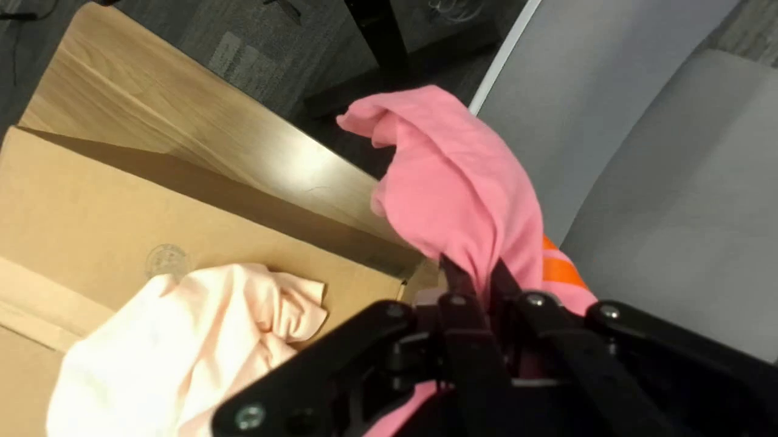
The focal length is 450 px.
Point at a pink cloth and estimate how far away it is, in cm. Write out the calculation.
Position in the image: (446, 182)
Opposite edges: (423, 253), (516, 158)
Size in the image = √((516 − 423)² + (253 − 158)²) = 133 px
Actual size ≈ 5.3 cm
Depth = focal length × actual size ÷ size in the image = 450 × 5.3 ÷ 133 = 17.9 cm
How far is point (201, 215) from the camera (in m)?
0.45
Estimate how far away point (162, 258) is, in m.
0.45
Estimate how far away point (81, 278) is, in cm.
46.8
